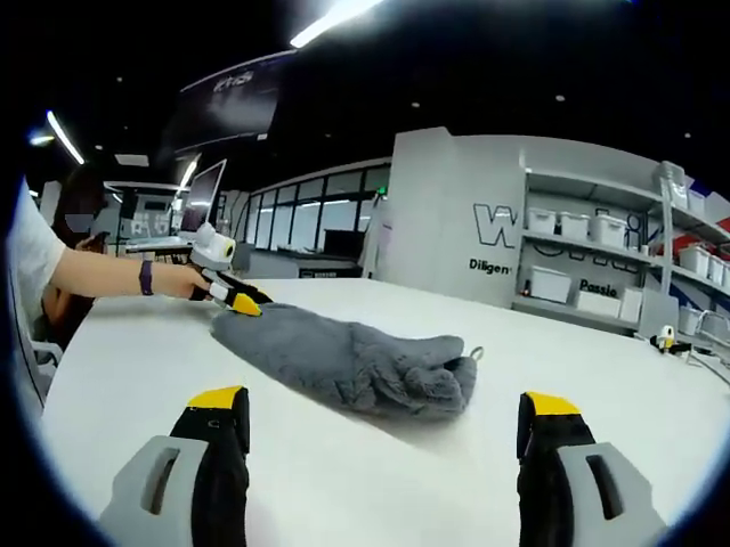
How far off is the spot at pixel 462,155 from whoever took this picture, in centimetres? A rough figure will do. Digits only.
251
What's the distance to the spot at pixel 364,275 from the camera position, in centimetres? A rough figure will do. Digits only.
280
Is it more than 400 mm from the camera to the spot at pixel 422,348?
nope
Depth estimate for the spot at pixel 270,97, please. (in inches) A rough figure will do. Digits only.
19
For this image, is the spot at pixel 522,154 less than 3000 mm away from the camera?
yep
